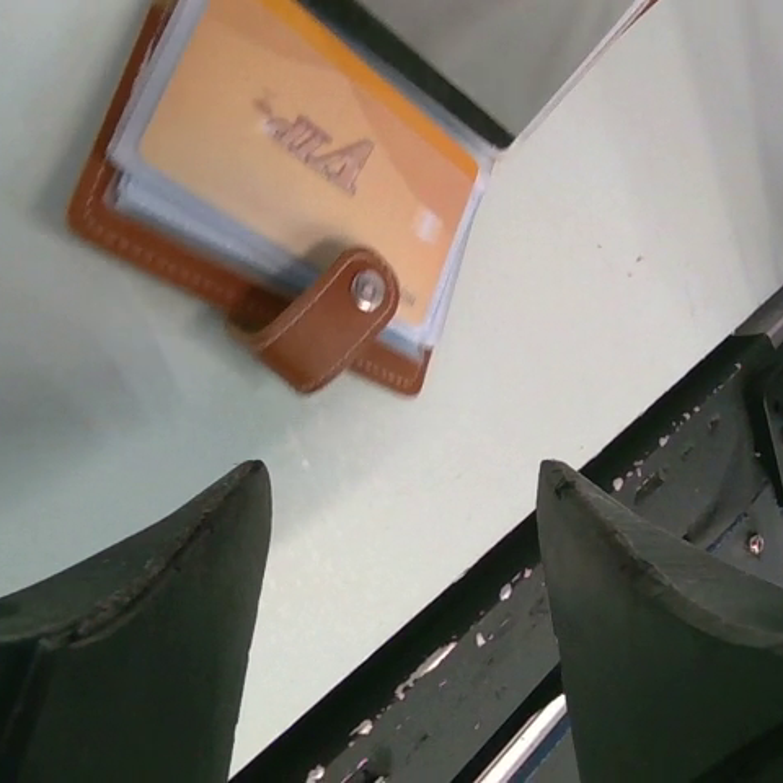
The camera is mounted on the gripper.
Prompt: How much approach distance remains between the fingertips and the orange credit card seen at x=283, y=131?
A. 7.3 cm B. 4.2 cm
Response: A.

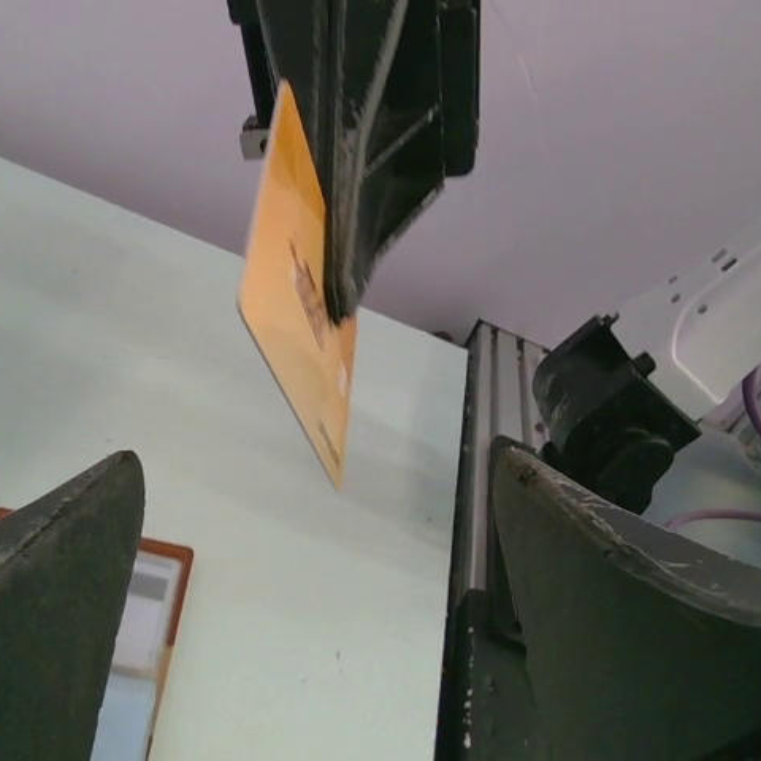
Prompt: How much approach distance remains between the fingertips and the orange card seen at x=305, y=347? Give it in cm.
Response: 1.7 cm

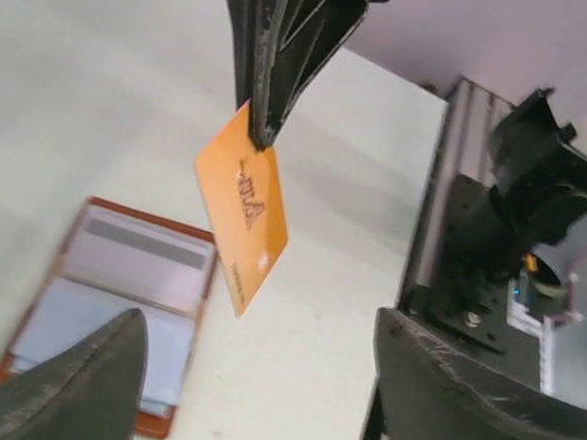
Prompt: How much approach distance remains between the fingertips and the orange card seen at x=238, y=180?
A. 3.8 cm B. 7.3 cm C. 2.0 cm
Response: B.

